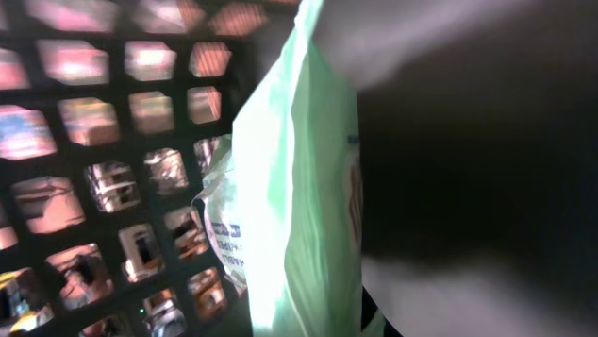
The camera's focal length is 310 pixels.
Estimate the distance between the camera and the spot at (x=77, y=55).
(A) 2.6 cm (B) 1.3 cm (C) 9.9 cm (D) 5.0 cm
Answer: (C)
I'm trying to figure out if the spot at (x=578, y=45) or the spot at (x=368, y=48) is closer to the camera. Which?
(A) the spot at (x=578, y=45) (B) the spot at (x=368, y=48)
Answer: (A)
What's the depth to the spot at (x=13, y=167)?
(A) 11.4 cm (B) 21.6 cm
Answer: (A)
